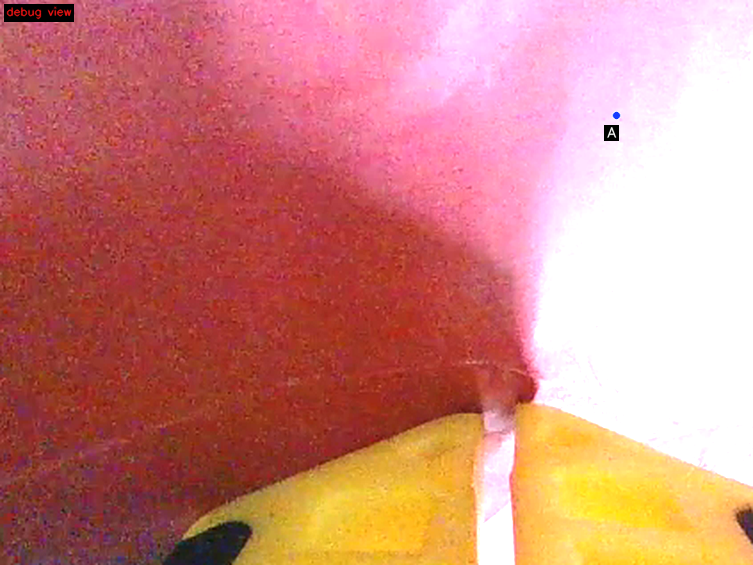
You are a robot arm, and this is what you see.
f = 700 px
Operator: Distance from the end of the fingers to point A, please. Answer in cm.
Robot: About 4.7 cm.
